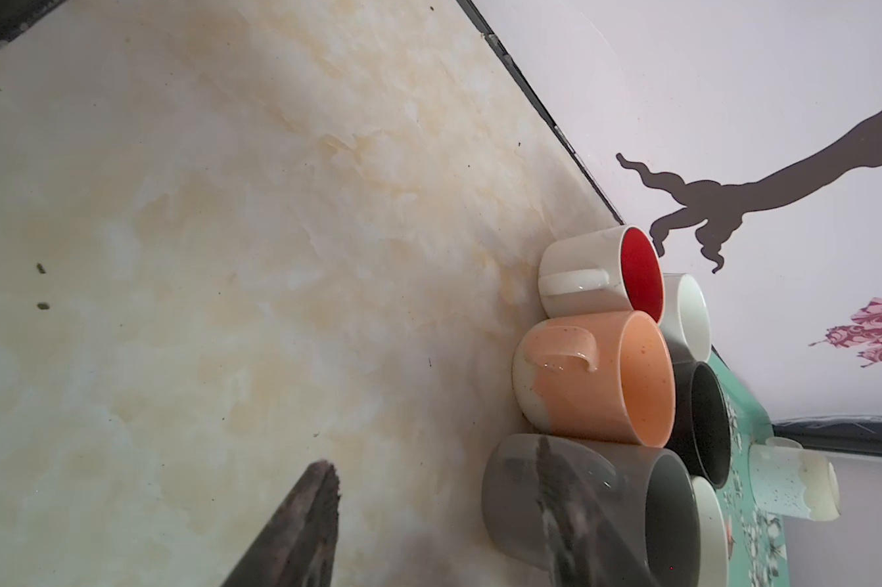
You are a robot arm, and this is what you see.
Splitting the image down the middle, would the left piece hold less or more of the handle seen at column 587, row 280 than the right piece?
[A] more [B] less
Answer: [B]
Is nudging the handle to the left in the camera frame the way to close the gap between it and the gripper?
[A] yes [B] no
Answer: [A]
